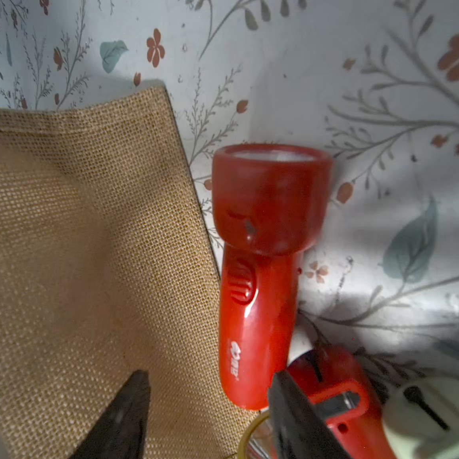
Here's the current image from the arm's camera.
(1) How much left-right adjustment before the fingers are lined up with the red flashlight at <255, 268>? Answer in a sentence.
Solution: The left/right displacement of the red flashlight at <255, 268> relative to the tool tip is 0.6 in to the right.
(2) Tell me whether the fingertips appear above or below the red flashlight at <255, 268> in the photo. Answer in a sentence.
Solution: The fingertips appear below the red flashlight at <255, 268> in the photo.
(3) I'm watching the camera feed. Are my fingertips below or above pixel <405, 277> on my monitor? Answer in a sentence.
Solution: The fingertips appear below pixel <405, 277> in the photo.
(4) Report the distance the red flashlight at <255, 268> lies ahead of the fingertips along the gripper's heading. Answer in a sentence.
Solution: Projected onto the approach axis, the distance from the fingertips to the red flashlight at <255, 268> comes to 1.1 in.
